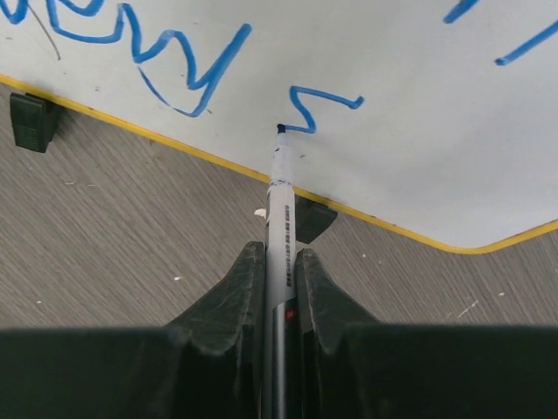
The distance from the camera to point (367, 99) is 0.15 meters.
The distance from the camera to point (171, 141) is 0.20 meters.
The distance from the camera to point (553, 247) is 0.27 meters.
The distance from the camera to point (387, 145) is 0.17 meters.
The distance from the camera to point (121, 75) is 0.17 meters.
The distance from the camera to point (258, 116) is 0.17 meters.
